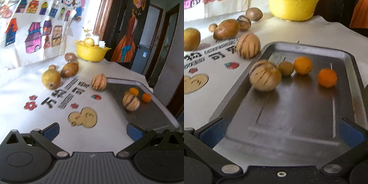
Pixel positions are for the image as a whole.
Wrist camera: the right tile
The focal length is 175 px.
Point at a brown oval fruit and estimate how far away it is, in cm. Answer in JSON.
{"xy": [226, 29], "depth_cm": 41.1}
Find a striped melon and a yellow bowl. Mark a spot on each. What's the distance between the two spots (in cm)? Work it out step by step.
Striped melon: pixel (265, 75), depth: about 24.9 cm
Yellow bowl: pixel (293, 6), depth: about 54.7 cm
Gap across the image: about 24.1 cm
Depth gap = 54.7 - 24.9 = 29.8 cm
Distance = sqrt(gap across the image^2 + depth gap^2) = sqrt(24.1^2 + 29.8^2) = 38.3 cm
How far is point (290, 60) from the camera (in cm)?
36.7
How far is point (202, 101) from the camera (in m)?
0.243
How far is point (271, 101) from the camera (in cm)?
25.7
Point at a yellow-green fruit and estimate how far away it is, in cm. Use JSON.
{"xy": [189, 39], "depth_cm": 34.0}
